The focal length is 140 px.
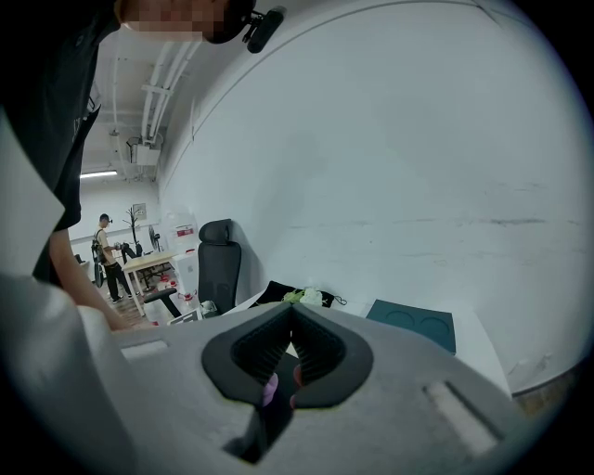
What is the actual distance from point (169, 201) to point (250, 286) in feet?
8.08

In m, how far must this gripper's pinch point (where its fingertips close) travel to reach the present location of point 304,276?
0.52

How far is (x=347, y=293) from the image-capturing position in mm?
495

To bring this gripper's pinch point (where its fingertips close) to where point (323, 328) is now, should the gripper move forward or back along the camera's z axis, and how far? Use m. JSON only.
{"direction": "back", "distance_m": 0.035}

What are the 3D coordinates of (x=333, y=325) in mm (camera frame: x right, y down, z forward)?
(23, 53, 74)

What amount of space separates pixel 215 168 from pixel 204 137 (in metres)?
0.60

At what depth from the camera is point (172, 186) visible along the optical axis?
1830 mm

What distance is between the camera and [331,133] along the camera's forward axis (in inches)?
17.96

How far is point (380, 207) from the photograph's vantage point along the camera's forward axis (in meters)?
0.40

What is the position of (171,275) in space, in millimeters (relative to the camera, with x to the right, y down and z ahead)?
(-1788, 567, 1608)

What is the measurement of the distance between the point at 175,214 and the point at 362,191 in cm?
172.8

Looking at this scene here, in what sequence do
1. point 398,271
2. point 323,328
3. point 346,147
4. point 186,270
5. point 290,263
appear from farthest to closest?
point 186,270, point 290,263, point 346,147, point 398,271, point 323,328

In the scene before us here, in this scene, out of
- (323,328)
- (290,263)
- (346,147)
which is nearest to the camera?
(323,328)

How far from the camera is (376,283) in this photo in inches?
16.95

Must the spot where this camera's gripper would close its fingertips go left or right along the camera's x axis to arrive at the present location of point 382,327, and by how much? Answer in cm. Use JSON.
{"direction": "right", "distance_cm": 5.8}

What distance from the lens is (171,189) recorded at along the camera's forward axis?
1.88 meters

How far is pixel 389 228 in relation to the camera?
1.287 ft

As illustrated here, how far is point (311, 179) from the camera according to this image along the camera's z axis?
53.6 cm

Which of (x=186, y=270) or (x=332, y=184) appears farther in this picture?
(x=186, y=270)

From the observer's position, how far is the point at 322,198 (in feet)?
1.70

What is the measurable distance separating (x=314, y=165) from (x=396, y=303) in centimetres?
59.3

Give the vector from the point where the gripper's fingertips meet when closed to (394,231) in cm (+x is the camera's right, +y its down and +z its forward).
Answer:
(31.8, -6.7, 27.7)

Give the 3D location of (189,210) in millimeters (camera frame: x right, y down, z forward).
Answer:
(-1258, -310, 1443)

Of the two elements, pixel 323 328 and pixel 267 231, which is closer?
pixel 323 328

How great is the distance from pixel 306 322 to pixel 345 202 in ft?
1.49

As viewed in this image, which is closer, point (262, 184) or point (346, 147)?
point (346, 147)

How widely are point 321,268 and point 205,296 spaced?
0.89 m
